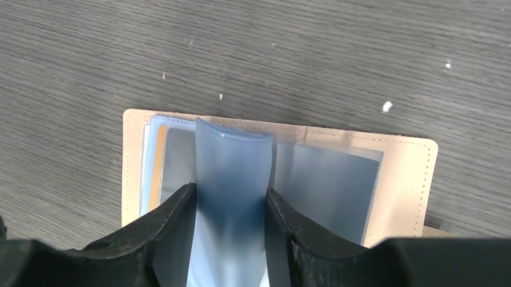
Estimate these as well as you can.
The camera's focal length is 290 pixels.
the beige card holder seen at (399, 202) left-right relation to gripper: Right
